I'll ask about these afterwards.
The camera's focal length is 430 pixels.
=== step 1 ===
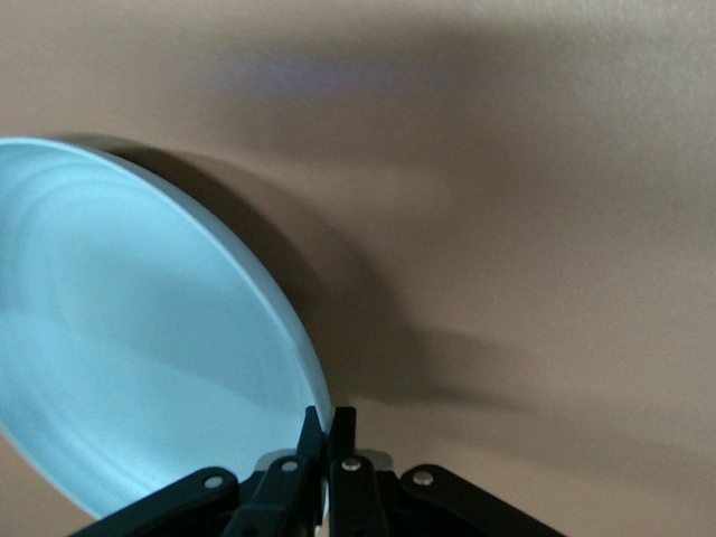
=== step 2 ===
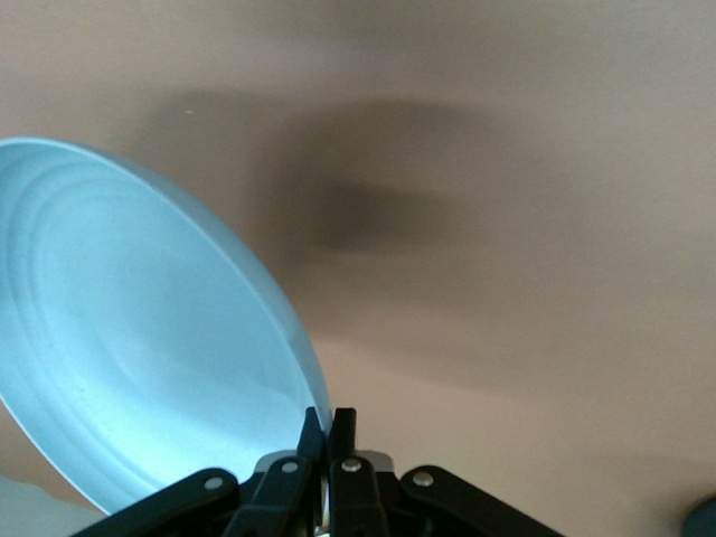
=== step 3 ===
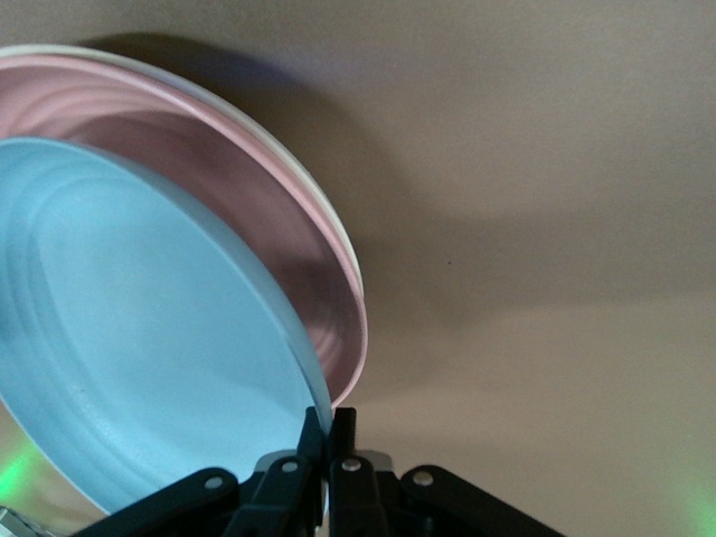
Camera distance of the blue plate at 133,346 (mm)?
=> 202mm
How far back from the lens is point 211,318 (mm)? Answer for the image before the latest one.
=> 170mm
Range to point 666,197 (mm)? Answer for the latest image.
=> 161mm
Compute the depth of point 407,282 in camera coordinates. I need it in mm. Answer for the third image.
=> 206mm
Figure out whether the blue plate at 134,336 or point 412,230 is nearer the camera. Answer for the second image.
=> The blue plate at 134,336
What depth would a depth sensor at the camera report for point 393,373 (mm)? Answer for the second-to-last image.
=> 337mm
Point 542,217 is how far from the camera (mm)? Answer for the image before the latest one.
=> 234mm
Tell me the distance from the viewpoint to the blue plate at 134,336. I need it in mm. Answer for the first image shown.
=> 186mm
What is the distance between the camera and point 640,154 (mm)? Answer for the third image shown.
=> 153mm
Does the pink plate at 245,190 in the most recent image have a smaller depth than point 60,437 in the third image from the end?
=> Yep
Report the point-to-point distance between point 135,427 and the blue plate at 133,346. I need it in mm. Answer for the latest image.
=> 47mm
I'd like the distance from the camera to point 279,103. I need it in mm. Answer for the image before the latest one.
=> 237mm
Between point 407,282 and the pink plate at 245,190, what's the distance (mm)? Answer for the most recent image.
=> 85mm
